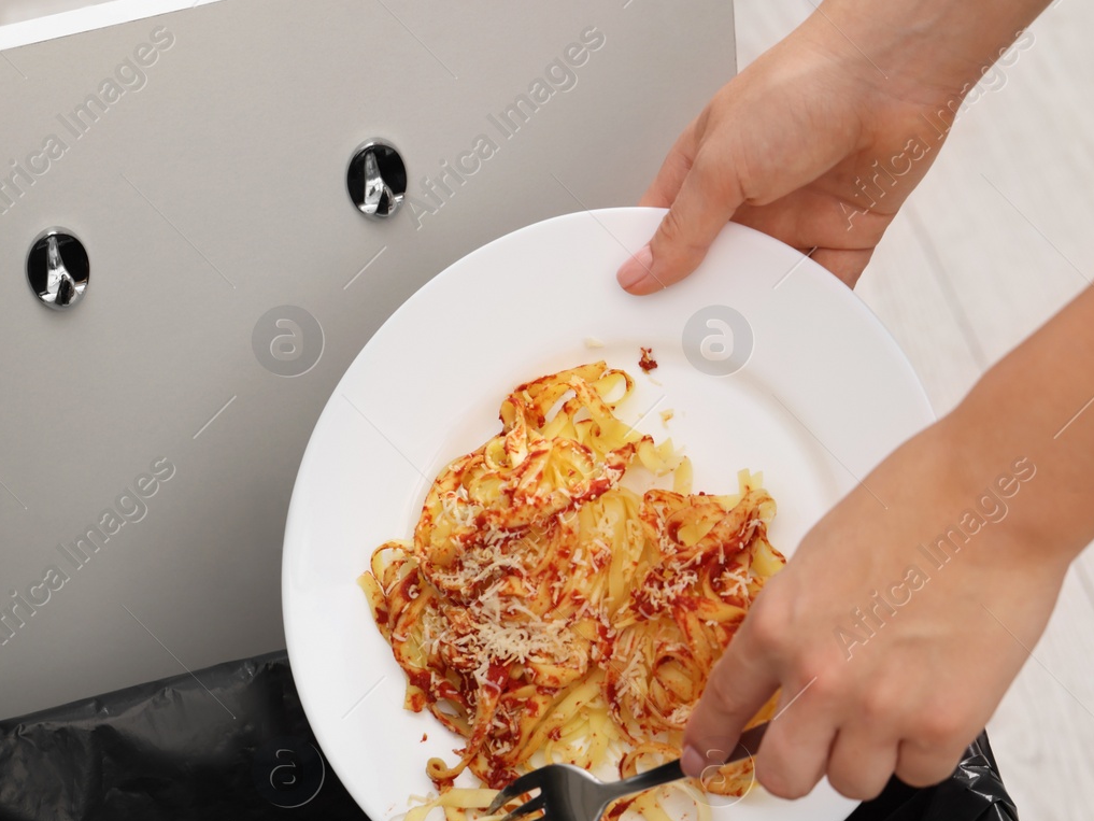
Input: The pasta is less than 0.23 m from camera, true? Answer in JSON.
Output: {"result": false}
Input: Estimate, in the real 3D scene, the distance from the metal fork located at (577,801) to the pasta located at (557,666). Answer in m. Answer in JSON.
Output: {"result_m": 0.048}
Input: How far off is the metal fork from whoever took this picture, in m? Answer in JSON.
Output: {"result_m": 0.499}
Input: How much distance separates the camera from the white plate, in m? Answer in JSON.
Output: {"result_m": 0.531}
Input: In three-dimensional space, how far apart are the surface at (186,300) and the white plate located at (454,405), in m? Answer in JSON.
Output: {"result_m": 0.108}
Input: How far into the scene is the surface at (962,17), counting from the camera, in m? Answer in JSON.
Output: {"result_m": 0.526}
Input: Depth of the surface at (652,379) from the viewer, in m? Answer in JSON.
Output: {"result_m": 0.537}
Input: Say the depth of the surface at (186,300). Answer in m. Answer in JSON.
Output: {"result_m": 0.549}
